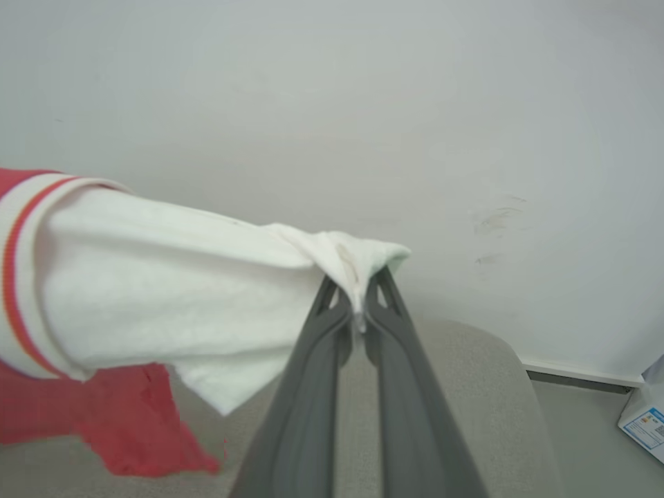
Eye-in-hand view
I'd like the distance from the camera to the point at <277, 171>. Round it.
About 24 inches.
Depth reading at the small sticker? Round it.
About 26 inches.
